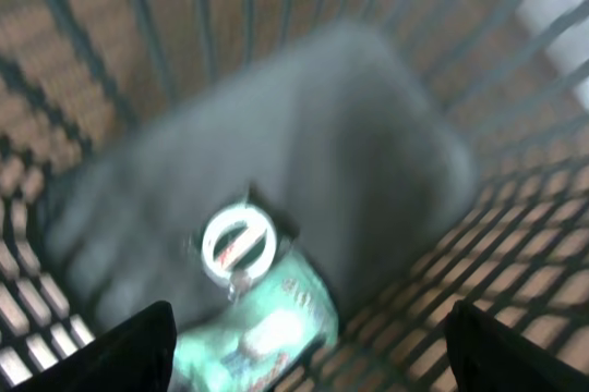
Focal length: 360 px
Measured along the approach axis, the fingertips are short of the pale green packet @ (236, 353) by 10.8 cm.
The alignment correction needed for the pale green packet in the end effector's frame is 5.2 cm left and 14.1 cm down.
